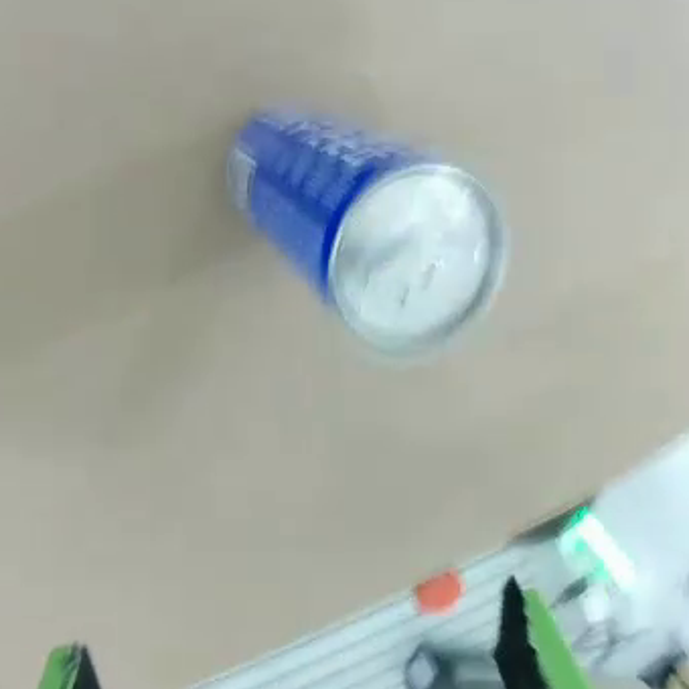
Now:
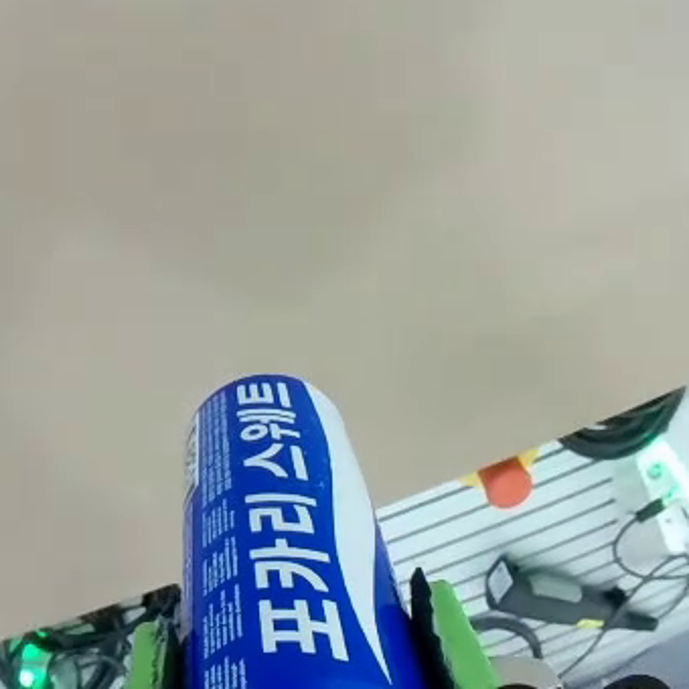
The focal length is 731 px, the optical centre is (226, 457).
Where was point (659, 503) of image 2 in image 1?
[583, 582]
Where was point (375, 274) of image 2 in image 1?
[306, 398]
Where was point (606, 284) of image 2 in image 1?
[551, 390]
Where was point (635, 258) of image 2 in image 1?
[581, 361]
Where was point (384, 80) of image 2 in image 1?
hidden
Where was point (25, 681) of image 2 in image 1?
out of view
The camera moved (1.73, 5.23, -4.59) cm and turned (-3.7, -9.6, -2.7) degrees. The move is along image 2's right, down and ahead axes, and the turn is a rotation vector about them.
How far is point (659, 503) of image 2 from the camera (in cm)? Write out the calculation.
Match in image 1: (583, 582)
Lens distortion: too large to triangulate
Depth ≈ 60.9 cm
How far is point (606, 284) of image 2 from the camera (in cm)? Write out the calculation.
Match in image 1: (551, 390)
Lens distortion: too large to triangulate
Depth ≈ 38.6 cm
